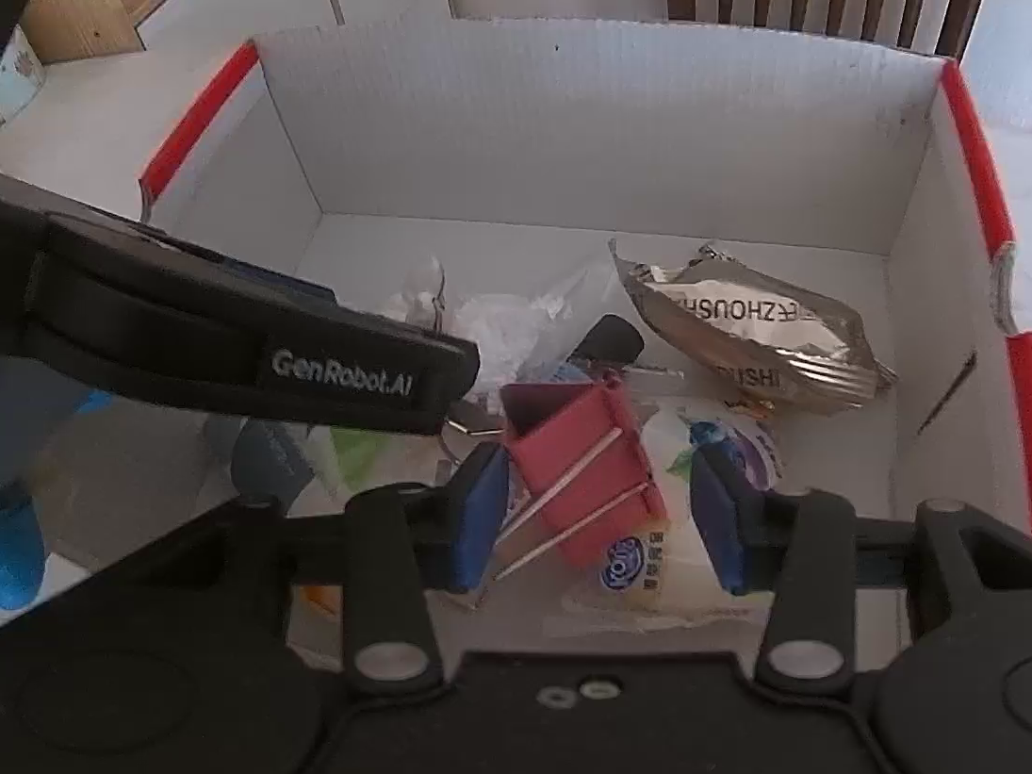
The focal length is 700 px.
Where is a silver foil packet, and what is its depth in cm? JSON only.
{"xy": [786, 342], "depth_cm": 21.4}
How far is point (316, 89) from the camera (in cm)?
27.5
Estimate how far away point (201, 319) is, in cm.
8.3
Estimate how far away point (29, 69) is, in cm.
46.5
